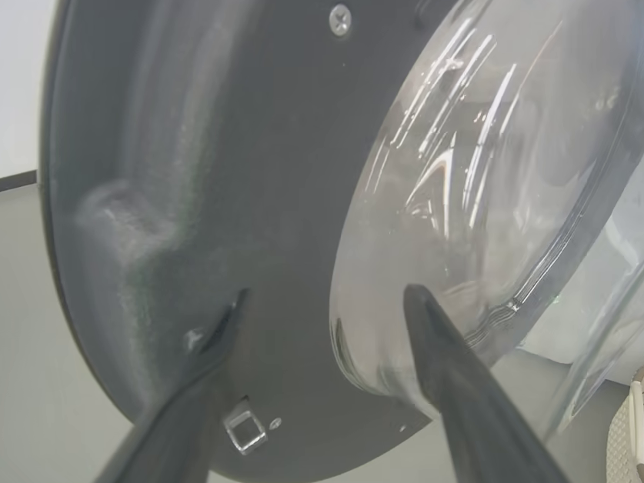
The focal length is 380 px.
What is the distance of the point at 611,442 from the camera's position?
0.499 m

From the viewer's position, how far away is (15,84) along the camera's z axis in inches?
47.30

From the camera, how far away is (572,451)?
1.752ft

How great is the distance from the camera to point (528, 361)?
630 mm

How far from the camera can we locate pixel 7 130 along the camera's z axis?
128.7 centimetres

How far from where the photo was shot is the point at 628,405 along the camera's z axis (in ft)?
1.468
